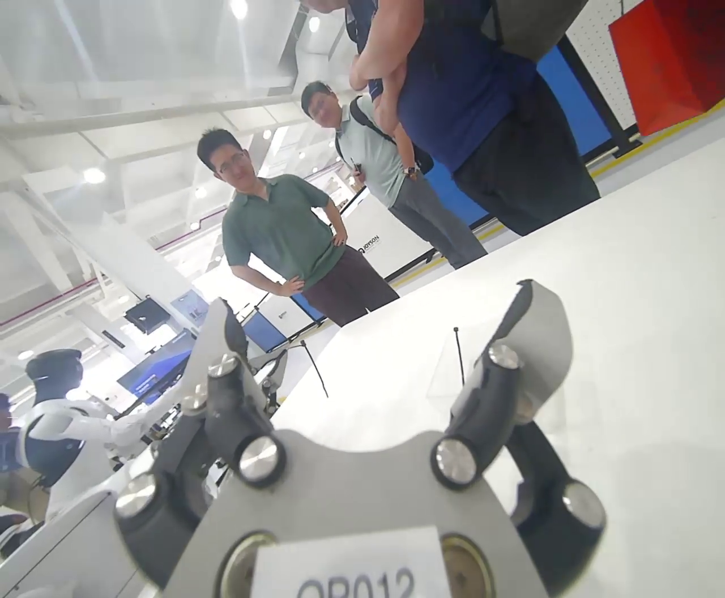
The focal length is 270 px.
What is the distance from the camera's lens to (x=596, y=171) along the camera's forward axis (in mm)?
1679

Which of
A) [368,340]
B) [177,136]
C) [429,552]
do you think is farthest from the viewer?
[177,136]

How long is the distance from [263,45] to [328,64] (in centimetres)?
91.9

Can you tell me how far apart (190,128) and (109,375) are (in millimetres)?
3580

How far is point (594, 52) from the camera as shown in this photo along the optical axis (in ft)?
4.664

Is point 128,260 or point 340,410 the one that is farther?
point 128,260

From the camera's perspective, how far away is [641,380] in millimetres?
177

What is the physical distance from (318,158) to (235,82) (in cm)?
161.4

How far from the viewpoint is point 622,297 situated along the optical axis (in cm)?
23.5

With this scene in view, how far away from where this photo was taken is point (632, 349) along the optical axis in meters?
0.197

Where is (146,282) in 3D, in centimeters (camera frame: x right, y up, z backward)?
(-266.1, 4.0, -304.0)

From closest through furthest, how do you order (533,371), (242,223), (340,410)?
(533,371), (340,410), (242,223)

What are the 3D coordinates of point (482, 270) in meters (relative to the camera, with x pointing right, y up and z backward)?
(0.204, 0.027, -0.457)

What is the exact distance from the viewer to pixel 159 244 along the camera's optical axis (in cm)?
407.0

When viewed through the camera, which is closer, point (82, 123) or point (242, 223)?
point (242, 223)

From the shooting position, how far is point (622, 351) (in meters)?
0.200

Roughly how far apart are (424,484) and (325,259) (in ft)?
3.613

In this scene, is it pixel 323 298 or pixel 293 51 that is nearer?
pixel 323 298

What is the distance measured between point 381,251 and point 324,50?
3.176m

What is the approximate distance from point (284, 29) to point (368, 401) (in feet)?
15.278

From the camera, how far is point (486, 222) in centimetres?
221.4

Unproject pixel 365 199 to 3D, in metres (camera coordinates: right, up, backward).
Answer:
(-0.015, 0.870, -2.592)

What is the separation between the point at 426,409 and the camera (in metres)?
0.303
